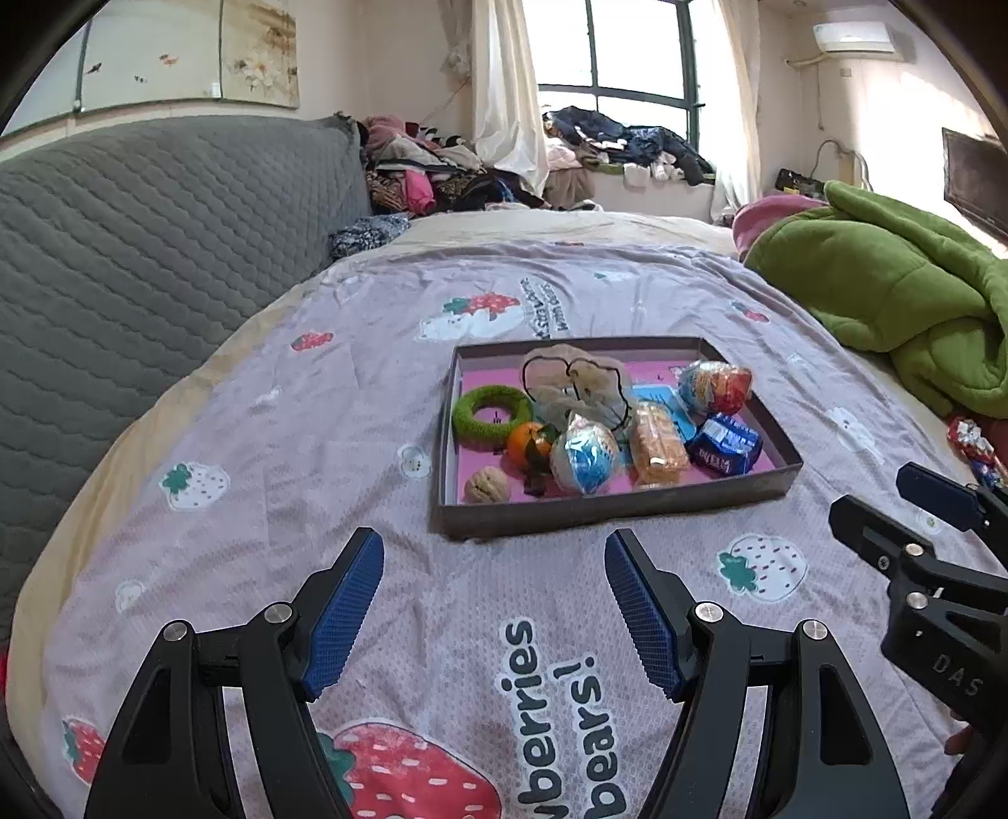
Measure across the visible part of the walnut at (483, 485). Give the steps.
True size ~ 3.2 cm
Edges: (464, 485), (509, 485)
Size in pixels = 509 - 464 = 45 px
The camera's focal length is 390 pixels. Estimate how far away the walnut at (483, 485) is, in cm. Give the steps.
Distance = focal length * true size / size in pixels = 390 * 3.2 / 45 = 27.7 cm
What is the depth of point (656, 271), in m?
0.681
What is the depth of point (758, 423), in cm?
32.0
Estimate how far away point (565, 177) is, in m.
2.165
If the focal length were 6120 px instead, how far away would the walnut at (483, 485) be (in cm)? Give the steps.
Distance = focal length * true size / size in pixels = 6120 * 3.2 / 45 = 435.2 cm
